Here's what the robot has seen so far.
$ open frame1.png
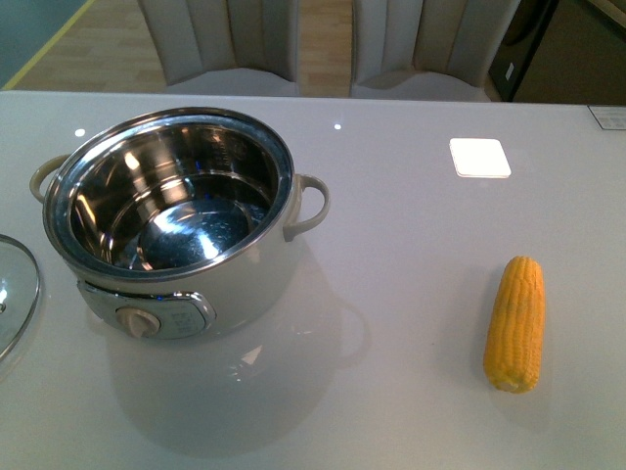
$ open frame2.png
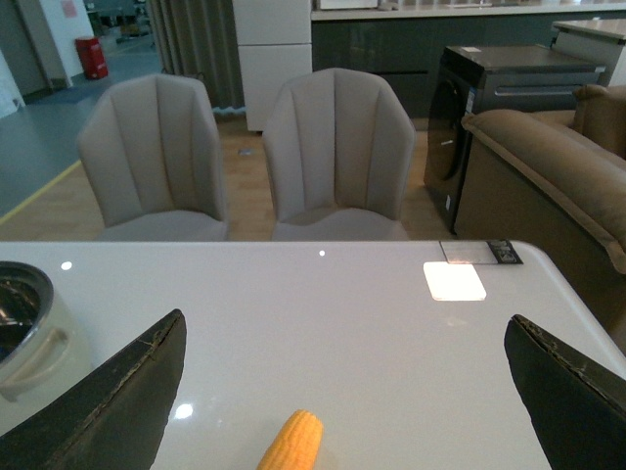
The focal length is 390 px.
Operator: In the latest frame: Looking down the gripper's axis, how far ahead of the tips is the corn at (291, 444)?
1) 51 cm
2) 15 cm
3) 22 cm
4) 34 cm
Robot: 2
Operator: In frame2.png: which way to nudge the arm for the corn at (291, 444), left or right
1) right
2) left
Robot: 2
